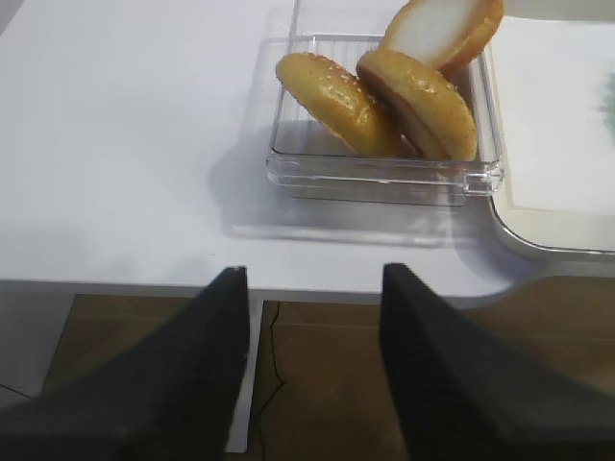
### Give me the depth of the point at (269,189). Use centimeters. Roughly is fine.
35 centimeters

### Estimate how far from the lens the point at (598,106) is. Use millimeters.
387 millimeters

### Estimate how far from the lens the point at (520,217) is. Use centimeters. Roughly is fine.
32 centimeters

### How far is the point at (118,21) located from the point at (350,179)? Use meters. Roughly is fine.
0.32 meters

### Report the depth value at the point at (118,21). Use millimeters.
477 millimeters

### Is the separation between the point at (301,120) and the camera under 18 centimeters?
no

